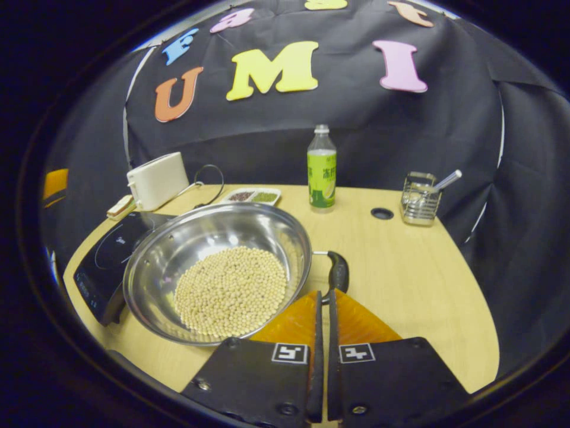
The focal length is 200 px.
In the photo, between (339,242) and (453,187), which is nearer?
(339,242)

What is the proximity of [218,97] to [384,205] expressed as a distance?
2.520ft

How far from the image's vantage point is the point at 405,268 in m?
0.24

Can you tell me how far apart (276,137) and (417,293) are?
0.66 meters

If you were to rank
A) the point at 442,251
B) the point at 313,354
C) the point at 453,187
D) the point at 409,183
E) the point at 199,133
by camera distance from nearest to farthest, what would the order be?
the point at 313,354, the point at 442,251, the point at 409,183, the point at 453,187, the point at 199,133

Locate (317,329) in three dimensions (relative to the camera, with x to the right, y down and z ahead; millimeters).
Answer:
(14, 67, 80)

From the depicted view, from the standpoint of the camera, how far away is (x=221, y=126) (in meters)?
0.67

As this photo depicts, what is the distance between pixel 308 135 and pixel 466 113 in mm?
624

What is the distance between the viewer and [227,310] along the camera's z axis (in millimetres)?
198

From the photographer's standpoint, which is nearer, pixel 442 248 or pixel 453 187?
pixel 442 248

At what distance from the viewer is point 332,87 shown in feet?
1.65

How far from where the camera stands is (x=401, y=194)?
48.0cm

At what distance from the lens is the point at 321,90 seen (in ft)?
1.70

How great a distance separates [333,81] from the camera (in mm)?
489

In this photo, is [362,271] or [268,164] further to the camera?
[268,164]

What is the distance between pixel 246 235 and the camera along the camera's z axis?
312 millimetres

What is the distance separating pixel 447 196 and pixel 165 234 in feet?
2.94

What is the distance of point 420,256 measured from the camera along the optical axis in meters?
0.26

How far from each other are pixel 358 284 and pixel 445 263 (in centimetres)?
16.5

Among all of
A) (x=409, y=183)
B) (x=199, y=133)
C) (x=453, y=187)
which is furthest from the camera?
(x=199, y=133)

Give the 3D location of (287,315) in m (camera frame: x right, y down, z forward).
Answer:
(-0.002, 0.066, 0.097)

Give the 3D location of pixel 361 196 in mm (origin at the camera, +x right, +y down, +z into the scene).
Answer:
(209, -56, 489)

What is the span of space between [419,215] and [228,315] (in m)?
0.40
